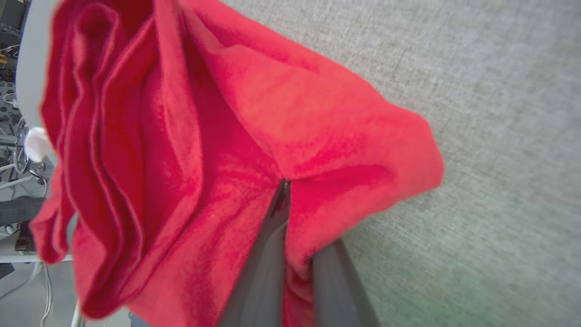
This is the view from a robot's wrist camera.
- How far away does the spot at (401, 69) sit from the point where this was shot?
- 0.084 m
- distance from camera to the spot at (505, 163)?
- 0.071 m
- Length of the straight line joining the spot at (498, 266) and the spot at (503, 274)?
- 0.003 m
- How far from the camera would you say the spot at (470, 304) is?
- 0.075 m
